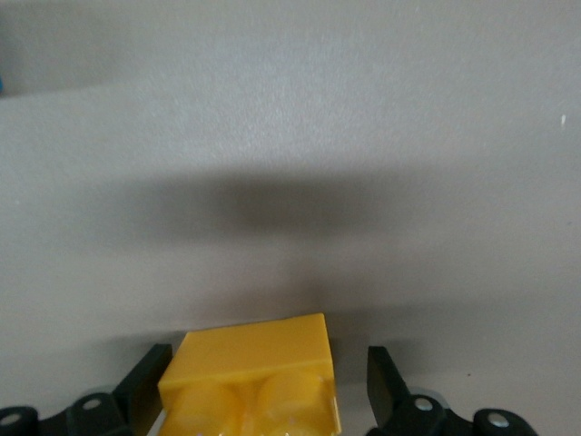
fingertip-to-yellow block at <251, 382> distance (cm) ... 4
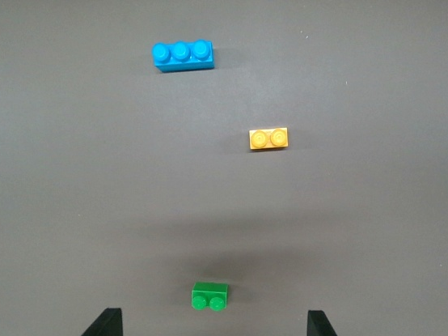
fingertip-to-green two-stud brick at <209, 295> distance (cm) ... 42
